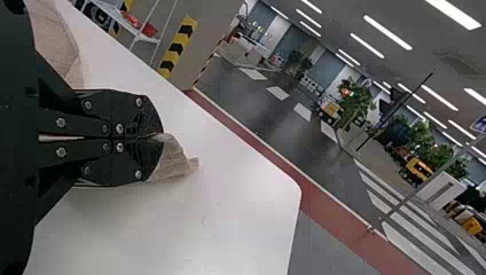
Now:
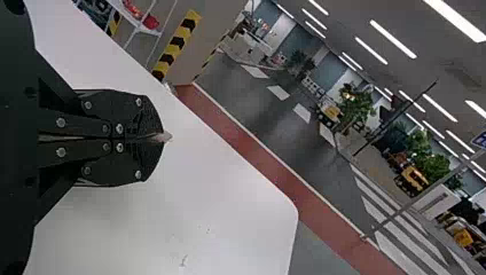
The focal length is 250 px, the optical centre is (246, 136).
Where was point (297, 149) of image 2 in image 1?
[300, 147]
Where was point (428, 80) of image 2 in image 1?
[425, 71]
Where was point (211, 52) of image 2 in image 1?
[209, 56]
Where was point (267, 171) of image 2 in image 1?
hidden
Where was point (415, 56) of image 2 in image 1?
[411, 48]
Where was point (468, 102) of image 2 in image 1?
[467, 90]
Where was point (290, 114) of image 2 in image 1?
[291, 113]
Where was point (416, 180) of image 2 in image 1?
[421, 171]
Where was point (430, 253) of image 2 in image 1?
[440, 243]
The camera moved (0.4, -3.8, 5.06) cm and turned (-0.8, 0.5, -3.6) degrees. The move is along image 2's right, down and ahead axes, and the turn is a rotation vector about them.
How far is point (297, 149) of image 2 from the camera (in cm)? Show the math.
In image 1: (300, 147)
Lens distortion: small
With the camera's turn undone = (300, 147) rotated by (0.8, -0.5, 3.6) degrees = (297, 147)
Disparity in y = 147 - 149 = -2 px, too small to triangulate
Depth ≈ 409.0 cm
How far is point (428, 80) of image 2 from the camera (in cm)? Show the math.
In image 1: (425, 71)
Lens distortion: small
With the camera's turn undone = (425, 71) rotated by (0.8, -0.5, 3.6) degrees = (426, 79)
Disparity in x = 426 - 428 = -2 px, too small to triangulate
Depth ≈ 601.7 cm
